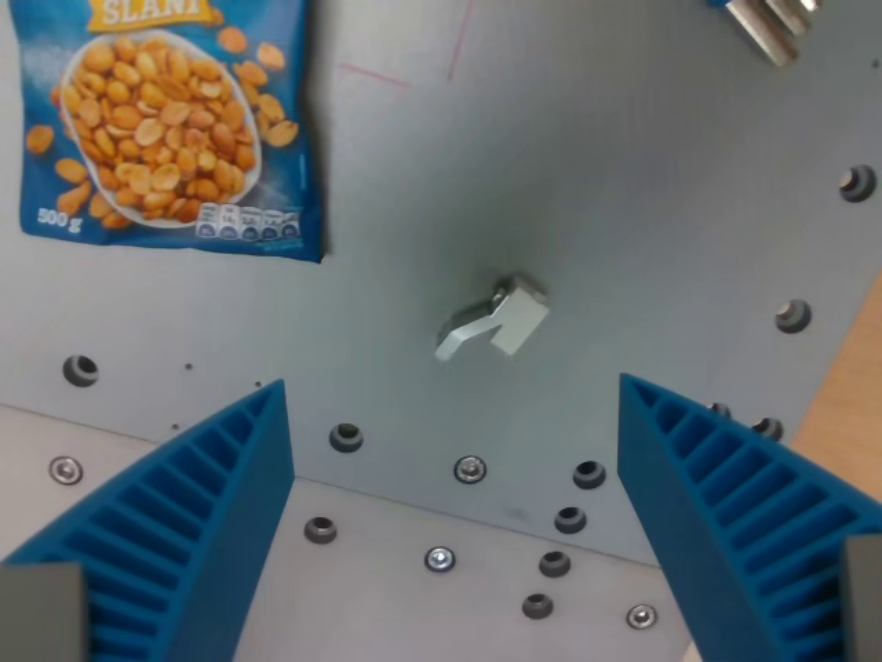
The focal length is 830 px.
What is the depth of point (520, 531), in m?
0.462
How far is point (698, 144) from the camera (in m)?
0.391
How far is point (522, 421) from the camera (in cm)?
43.9
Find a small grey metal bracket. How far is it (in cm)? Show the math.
Position in the image: (516, 309)
Edges: (477, 306), (509, 355)
Size in pixels = sqrt((509 - 477)^2 + (355 - 306)^2) = 59 px
Real size: about 3.0 cm
Depth = focal length * real size / size in pixels = 830 * 3.0 / 59 = 42.2 cm
